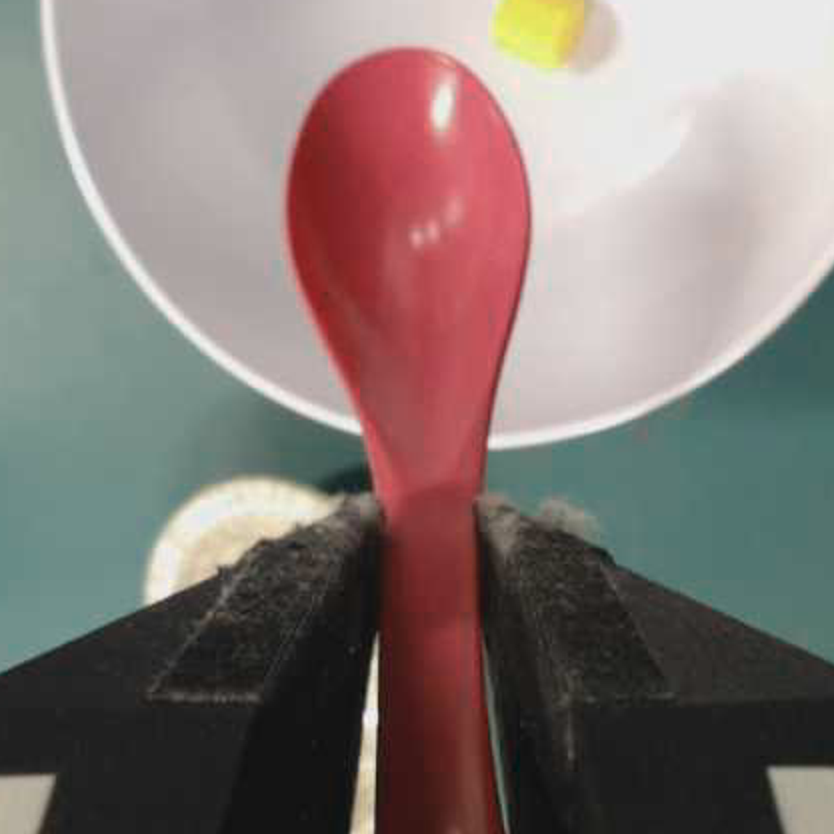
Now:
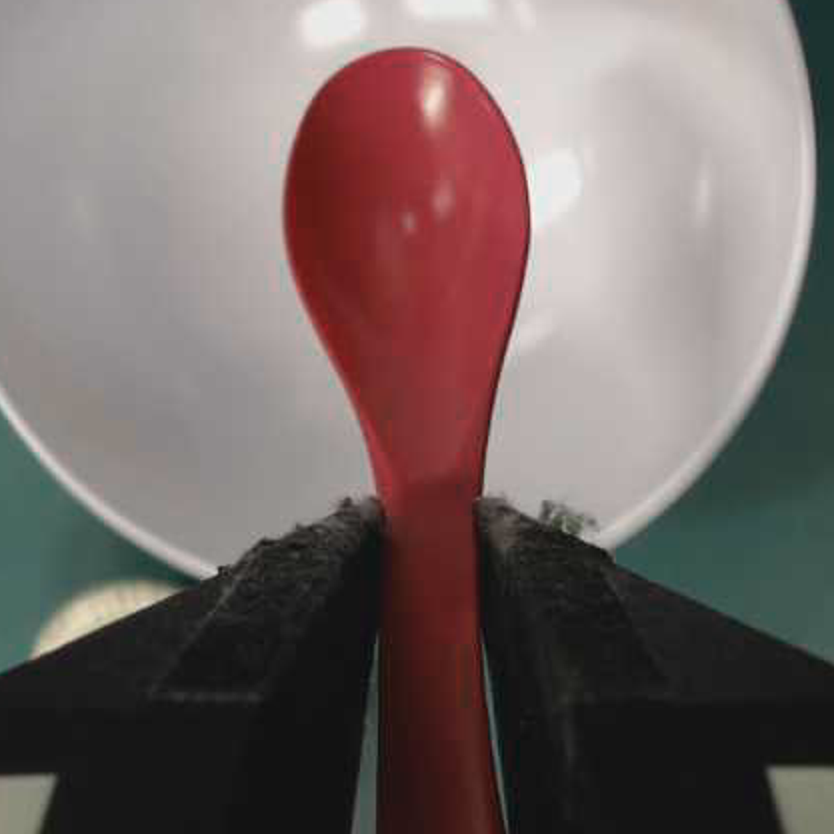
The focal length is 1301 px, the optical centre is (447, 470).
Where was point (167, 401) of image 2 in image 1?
hidden
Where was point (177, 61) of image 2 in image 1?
out of view
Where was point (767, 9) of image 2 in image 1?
out of view
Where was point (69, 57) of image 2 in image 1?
out of view
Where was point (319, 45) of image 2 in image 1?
out of view
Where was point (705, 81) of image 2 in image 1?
out of view
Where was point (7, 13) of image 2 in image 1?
out of view
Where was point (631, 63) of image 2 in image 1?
out of view
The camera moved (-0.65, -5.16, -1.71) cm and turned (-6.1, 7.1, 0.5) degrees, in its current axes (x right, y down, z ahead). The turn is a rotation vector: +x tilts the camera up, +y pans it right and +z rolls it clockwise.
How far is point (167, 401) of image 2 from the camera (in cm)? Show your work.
In image 1: hidden, so can't triangulate
Estimated depth ≈ 26.1 cm
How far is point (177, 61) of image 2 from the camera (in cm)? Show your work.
In image 1: out of view, so can't triangulate
Estimated depth ≈ 25.5 cm
